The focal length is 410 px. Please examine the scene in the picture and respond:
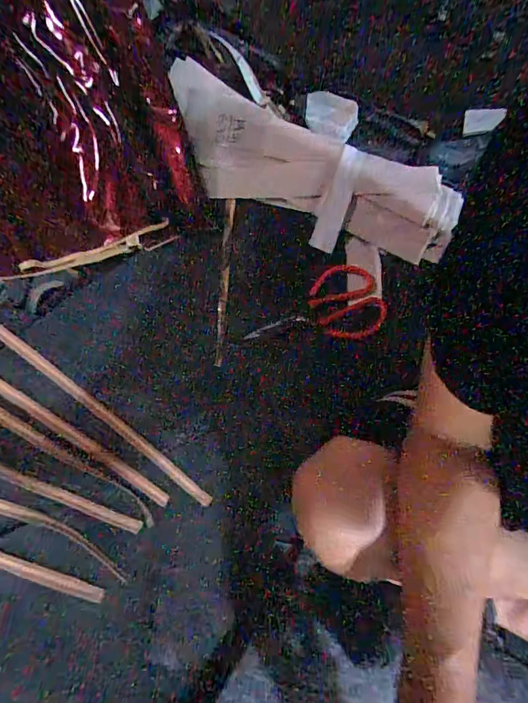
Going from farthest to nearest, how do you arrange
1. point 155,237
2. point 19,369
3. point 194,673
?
point 155,237 > point 19,369 > point 194,673

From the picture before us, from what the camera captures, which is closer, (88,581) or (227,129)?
(88,581)

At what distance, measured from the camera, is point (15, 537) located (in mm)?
493

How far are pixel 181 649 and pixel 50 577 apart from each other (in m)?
0.175

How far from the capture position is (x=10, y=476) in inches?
20.14

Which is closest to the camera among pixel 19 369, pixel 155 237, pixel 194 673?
pixel 194 673

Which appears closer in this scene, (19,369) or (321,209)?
(19,369)

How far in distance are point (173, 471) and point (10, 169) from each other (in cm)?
43.7

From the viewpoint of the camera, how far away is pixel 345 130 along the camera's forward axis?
0.638 m

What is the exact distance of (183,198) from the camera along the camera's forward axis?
0.636 m

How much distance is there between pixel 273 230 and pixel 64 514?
0.489 meters

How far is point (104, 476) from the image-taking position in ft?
1.736

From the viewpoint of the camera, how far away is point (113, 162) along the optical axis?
0.592 m

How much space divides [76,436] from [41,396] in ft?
0.233

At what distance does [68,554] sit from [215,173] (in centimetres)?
55.8

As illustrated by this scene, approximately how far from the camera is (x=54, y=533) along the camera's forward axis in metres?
0.499

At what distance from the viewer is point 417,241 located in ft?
2.076

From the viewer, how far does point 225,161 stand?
0.628 metres

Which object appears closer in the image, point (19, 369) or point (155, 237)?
point (19, 369)

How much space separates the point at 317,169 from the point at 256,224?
126 millimetres

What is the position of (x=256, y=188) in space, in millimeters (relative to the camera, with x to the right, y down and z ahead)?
(-10, -253, 629)

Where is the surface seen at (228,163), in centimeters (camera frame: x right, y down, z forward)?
(-5.2, -29.1, 62.8)

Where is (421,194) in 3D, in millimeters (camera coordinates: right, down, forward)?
(250, -249, 638)
